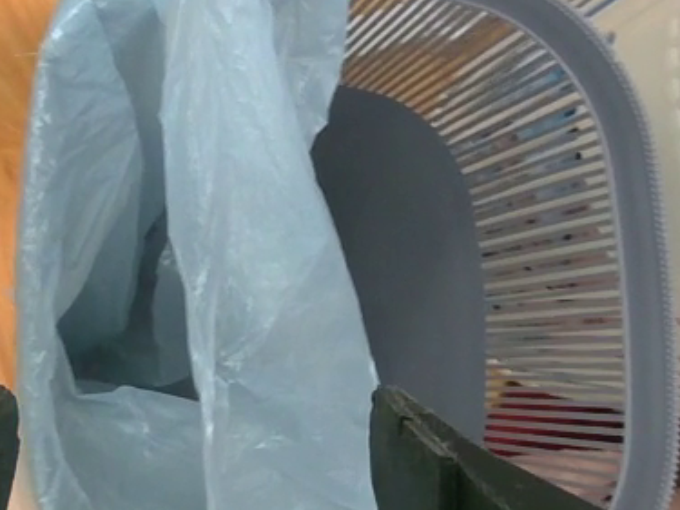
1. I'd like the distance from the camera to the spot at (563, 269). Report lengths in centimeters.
37.5
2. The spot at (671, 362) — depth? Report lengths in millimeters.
322
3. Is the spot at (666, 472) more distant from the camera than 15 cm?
yes
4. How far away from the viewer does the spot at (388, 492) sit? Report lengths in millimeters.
131
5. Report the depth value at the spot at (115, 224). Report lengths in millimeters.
271
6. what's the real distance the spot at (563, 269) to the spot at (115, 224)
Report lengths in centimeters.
20.9
